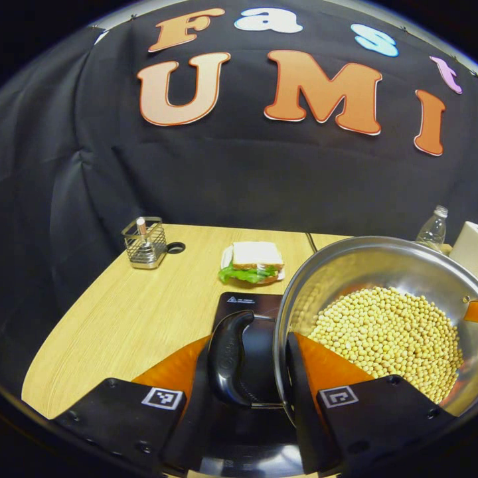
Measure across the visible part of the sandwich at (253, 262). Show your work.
Actual size ~ 13.9 cm
Edges: (222, 262), (283, 262)
Size in the image = 283 - 222 = 61 px
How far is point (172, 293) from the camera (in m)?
0.39
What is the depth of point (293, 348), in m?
0.11
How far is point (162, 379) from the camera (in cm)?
7.6
